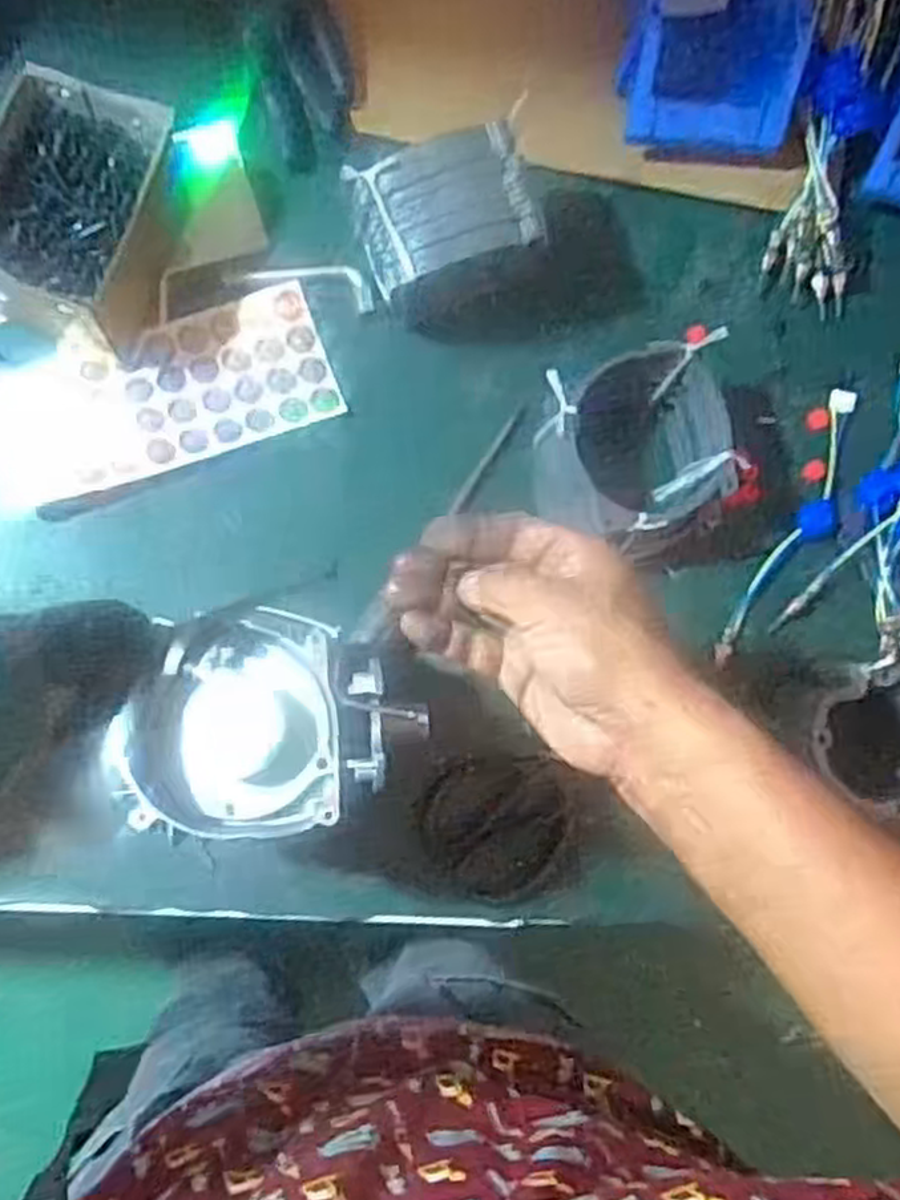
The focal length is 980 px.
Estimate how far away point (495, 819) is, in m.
0.704
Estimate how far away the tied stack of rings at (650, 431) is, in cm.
68.2
